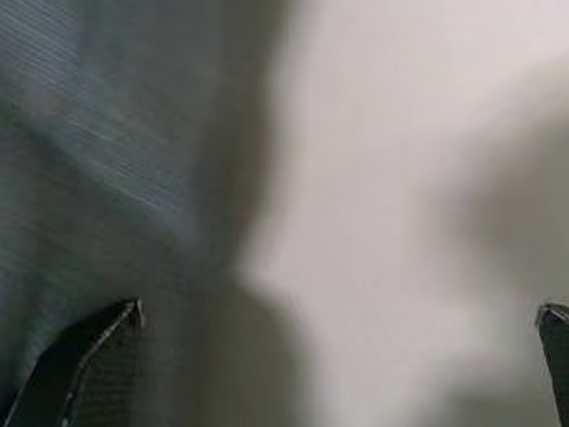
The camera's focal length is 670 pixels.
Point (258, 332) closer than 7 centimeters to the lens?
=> No.
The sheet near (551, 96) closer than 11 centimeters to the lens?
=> No.
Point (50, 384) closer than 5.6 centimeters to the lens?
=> No.
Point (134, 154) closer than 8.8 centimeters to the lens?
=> No.
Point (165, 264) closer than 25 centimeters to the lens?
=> Yes.
